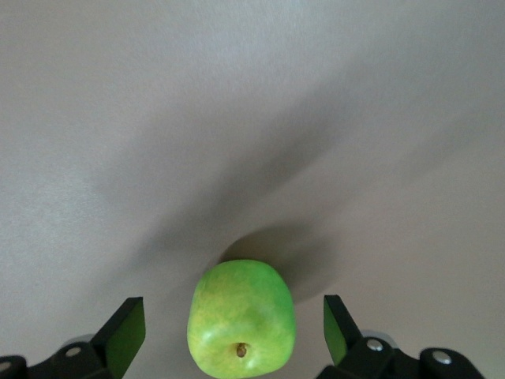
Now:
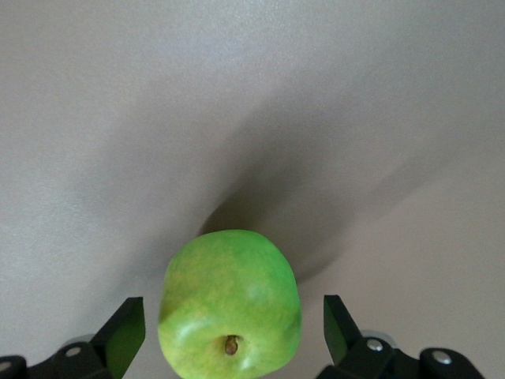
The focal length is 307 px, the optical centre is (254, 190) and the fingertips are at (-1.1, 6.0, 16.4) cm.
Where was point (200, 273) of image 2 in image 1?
[224, 295]
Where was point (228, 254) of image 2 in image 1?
[246, 283]
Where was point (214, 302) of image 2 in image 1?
[233, 319]
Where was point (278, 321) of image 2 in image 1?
[278, 337]
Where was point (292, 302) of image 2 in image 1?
[290, 323]
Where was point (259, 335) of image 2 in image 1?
[263, 345]
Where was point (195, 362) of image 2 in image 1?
[214, 360]
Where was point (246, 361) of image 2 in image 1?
[251, 362]
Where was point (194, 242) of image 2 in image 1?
[219, 269]
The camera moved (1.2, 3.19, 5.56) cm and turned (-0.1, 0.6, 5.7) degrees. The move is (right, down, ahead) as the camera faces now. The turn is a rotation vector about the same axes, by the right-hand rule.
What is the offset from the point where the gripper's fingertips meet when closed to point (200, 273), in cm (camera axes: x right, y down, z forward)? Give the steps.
Same point in image 1: (224, 295)
Lens distortion: small
Corrected for the turn = (224, 295) rotated by (0.1, -0.6, -5.7) degrees = (231, 297)
Shift in x = 231 - 200 = 31 px
Pixels from centre = 231 - 254 = -23 px
Depth = (focal length × move right - pixels from centre × move ahead) / shift = (307 × 1.2 - (-23) × 5.56) / 31 = (368.4 - (-127.88)) / 31 = 496.28 / 31 = 16.0 cm
Right of the camera = (x - centre x) × depth / focal length = (200 - 254) × 16.0 / 307 = -2.8 cm
Down from the camera = (y - centre y) × depth / focal length = (273 - 190) × 16.0 / 307 = 4.3 cm
Offset = (right, down, depth) - fingertips = (-2.8, 4.3, 16.0) - (-1.1, 6.0, 16.4) = (-1.7, -1.7, -0.4) cm
Between the fingers? maybe
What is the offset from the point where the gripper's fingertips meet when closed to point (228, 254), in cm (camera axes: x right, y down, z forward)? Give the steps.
Same point in image 1: (246, 283)
Lens distortion: small
Corrected for the turn = (246, 283) rotated by (0.1, -0.6, -5.7) degrees = (252, 283)
Shift in y = 283 - 254 = 29 px
Pixels from centre = 283 - 190 = 93 px
Depth = (focal length × move down - pixels from centre × move ahead) / shift = (307 × 3.19 - 93 × 5.56) / 29 = (979.33 - 517.08) / 29 = 462.25 / 29 = 15.9 cm
Right of the camera = (x - centre x) × depth / focal length = (228 - 254) × 15.9 / 307 = -1.3 cm
Down from the camera = (y - centre y) × depth / focal length = (254 - 190) × 15.9 / 307 = 3.3 cm
Offset = (right, down, depth) - fingertips = (-1.3, 3.3, 15.9) - (-1.1, 6.0, 16.4) = (-0.2, -2.7, -0.5) cm
Between the fingers? no
